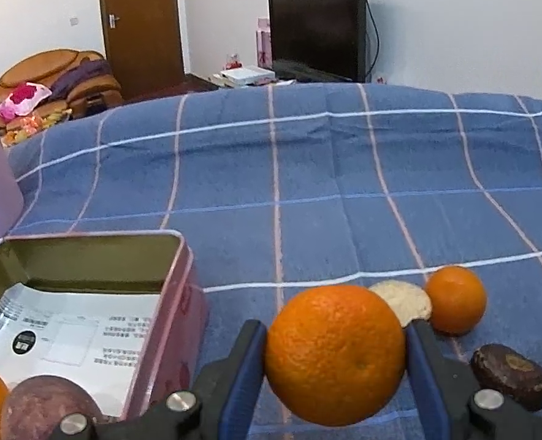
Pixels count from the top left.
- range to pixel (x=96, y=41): 3.41 m
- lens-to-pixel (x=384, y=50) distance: 1.46 m
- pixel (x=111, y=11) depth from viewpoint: 3.35 m
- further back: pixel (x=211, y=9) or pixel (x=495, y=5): pixel (x=211, y=9)
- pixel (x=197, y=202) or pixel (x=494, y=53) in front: pixel (x=197, y=202)
